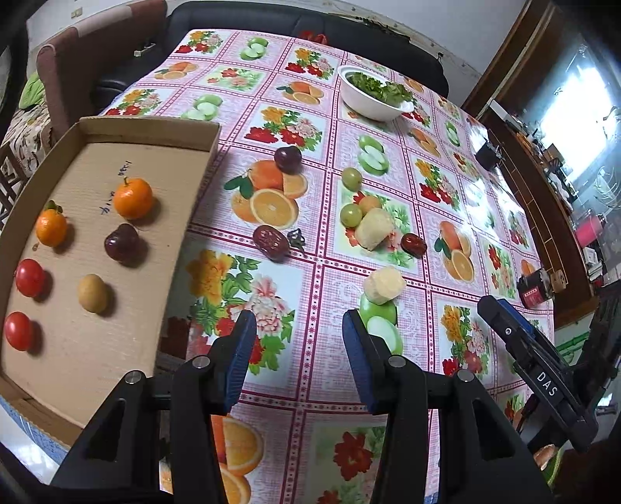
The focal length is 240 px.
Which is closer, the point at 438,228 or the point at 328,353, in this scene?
the point at 328,353

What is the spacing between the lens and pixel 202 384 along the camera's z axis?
0.066 metres

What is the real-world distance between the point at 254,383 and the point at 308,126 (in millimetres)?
308

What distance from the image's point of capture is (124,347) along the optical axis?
0.126m

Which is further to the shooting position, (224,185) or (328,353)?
(224,185)

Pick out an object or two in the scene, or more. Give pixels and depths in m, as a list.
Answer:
- brown box (128, 318): 0.137 m
- white bowl (369, 105): 0.311 m
- pink checked tablecloth (330, 295): 0.196 m
- cardboard tray (117, 128): 0.188 m

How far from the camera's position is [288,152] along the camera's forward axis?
0.233 metres

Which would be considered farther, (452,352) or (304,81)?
(304,81)

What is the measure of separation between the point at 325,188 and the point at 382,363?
20.7 centimetres

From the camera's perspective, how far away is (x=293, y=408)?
0.145 meters

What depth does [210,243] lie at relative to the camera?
0.190 m

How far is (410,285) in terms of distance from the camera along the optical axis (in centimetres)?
22.1

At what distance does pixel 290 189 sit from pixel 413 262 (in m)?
0.152

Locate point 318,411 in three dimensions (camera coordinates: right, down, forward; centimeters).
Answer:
(1.5, 11.5, 14.8)

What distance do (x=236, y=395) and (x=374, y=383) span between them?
49mm

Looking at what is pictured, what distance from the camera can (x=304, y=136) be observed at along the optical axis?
0.932ft

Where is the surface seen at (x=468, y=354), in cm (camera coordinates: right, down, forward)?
(18.7, 11.1, 19.8)

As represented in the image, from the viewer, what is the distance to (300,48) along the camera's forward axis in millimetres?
368
